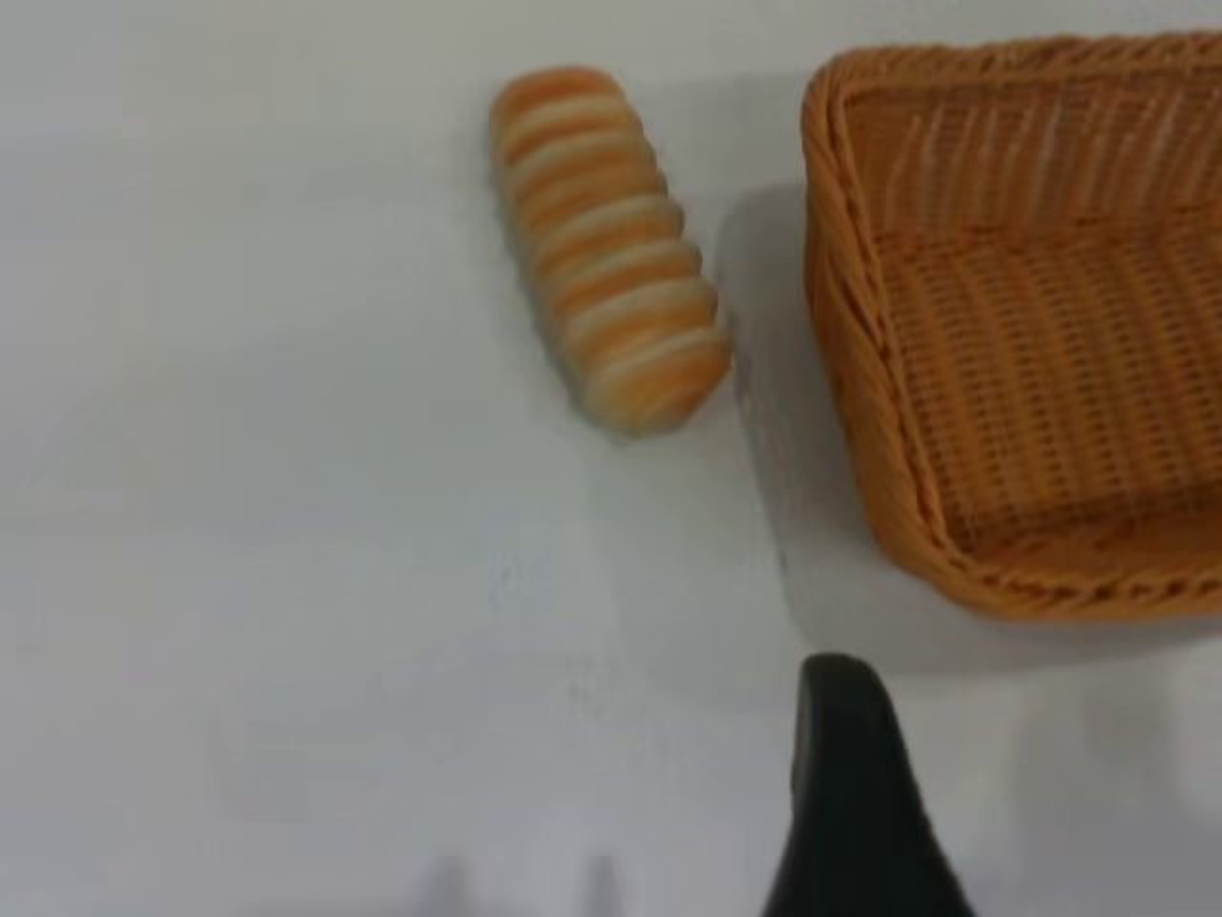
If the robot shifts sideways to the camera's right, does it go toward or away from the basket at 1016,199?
Toward.

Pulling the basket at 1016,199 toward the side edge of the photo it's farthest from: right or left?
Left.

